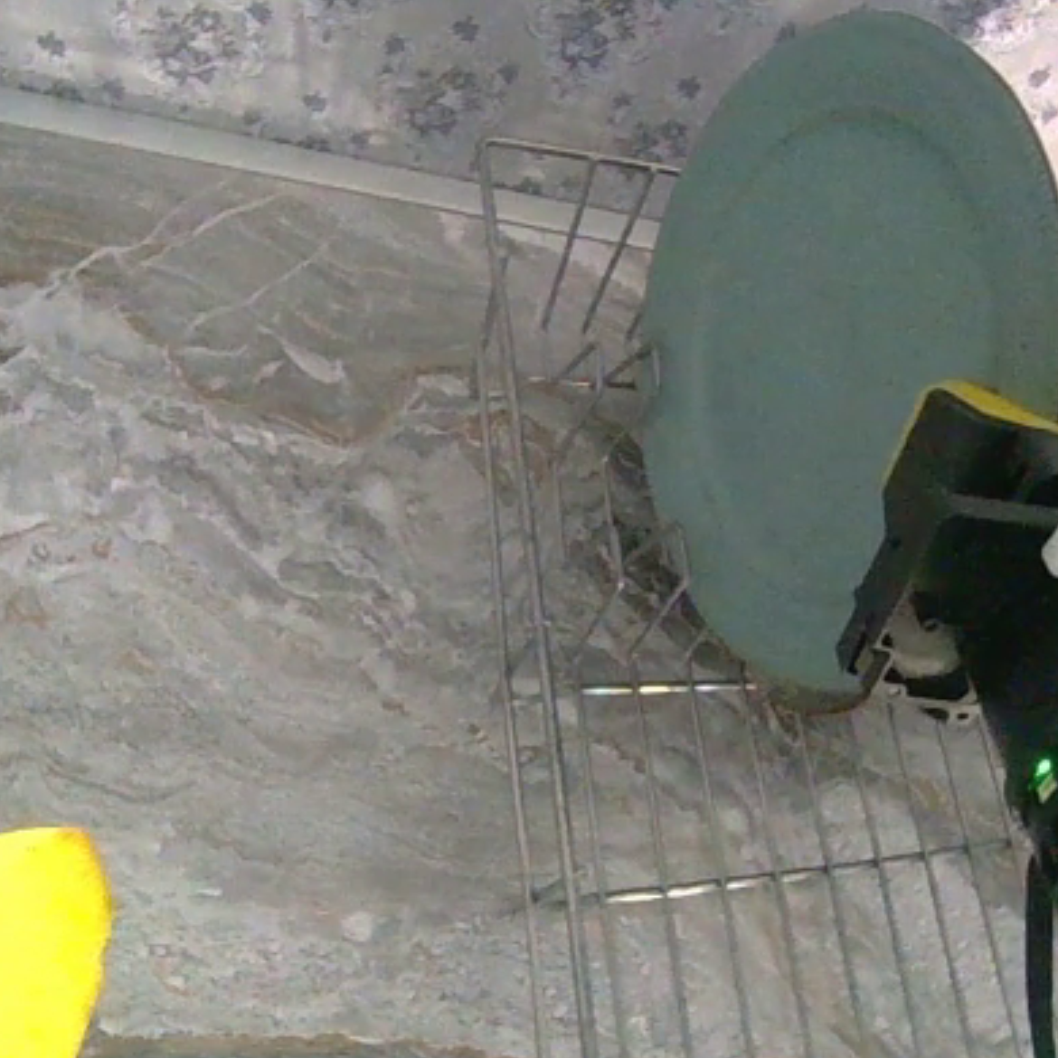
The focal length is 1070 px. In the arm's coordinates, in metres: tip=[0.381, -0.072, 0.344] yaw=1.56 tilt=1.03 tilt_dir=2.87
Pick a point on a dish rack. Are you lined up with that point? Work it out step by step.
Dish rack: pixel (665, 758)
Going straight down, the gripper lands at: (255, 1048)
Offset right in the picture: about 0.152 m
Offset up in the picture: about 0.116 m
Picture right, in the arm's axes = (cos(yaw), sin(yaw)) = (cos(1.56), sin(1.56)) = (0.011, 1.000)
Picture up, in the arm's axes = (-sin(yaw), cos(yaw)) = (-1.000, 0.011)
Move = offset right * picture right + offset up * picture up = 0.152 * (0.011, 1.000) + 0.116 * (-1.000, 0.011) = (-0.114, 0.153) m
Goal = tip + move = (0.381, -0.072) + (-0.114, 0.153) = (0.267, 0.081) m
Distance to move = sqrt((-0.114)^2 + 0.153^2) = 0.191 m
Lined up (within 0.02 m)? 0.191 >= 0.02, so no
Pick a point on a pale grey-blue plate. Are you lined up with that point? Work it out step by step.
Pale grey-blue plate: pixel (855, 351)
Going straight down, the gripper lands at: (255, 1048)
Offset right in the picture: about 0.143 m
Offset up in the picture: about 0.205 m
Picture right, in the arm's axes = (cos(yaw), sin(yaw)) = (cos(1.56), sin(1.56)) = (0.011, 1.000)
Picture up, in the arm's axes = (-sin(yaw), cos(yaw)) = (-1.000, 0.011)
Move = offset right * picture right + offset up * picture up = 0.143 * (0.011, 1.000) + 0.205 * (-1.000, 0.011) = (-0.203, 0.145) m
Goal = tip + move = (0.381, -0.072) + (-0.203, 0.145) = (0.178, 0.073) m
Distance to move = sqrt((-0.203)^2 + 0.145^2) = 0.249 m
Lined up (within 0.02 m)? 0.249 >= 0.02, so no
